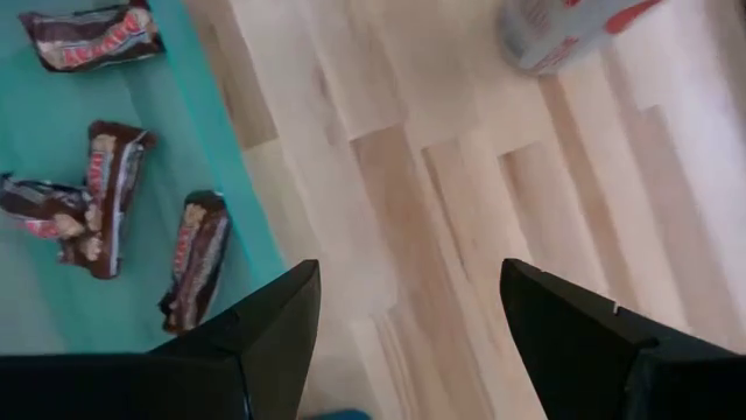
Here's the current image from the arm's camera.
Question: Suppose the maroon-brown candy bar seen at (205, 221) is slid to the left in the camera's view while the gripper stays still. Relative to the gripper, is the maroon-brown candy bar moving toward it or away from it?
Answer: Away from it.

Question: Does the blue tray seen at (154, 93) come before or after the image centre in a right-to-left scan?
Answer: After.

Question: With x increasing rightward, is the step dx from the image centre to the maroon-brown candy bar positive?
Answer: No.

